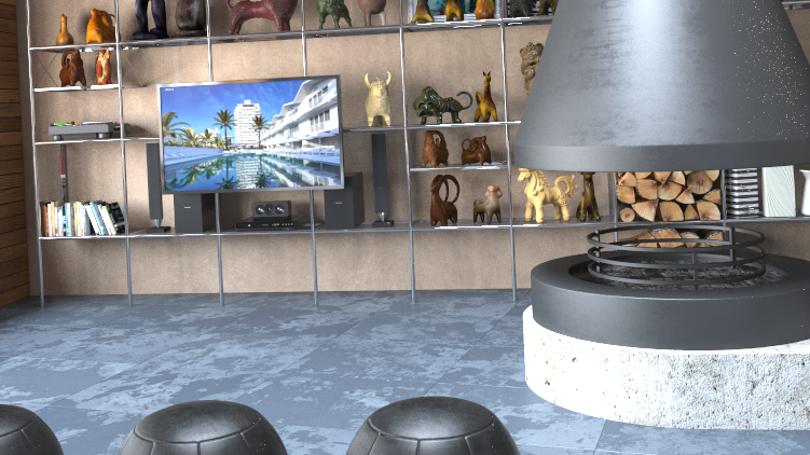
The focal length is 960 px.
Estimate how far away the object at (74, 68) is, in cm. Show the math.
Endpoints: (73, 49), (73, 85)
Real size ≈ 22.3 cm
Size in pixels = 85 - 49 = 36 px
Distance from the camera = focal length × real size / size in pixels = 960 × 22.3 / 36 = 594.7 cm
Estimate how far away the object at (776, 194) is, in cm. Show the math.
Endpoints: (777, 166), (779, 216)
Real size ≈ 27.2 cm
Size in pixels = √((779 - 777)² + (216 - 166)²) = 50 px
Distance from the camera = focal length × real size / size in pixels = 960 × 27.2 / 50 = 522.2 cm
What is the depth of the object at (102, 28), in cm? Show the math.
Endpoints: (92, 7), (92, 43)
Real size ≈ 21.9 cm
Size in pixels = 43 - 7 = 36 px
Distance from the camera = focal length × real size / size in pixels = 960 × 21.9 / 36 = 584.0 cm
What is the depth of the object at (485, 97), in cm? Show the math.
Endpoints: (485, 72), (487, 122)
Real size ≈ 28.7 cm
Size in pixels = √((487 - 485)² + (122 - 72)²) = 50 px
Distance from the camera = focal length × real size / size in pixels = 960 × 28.7 / 50 = 551.0 cm
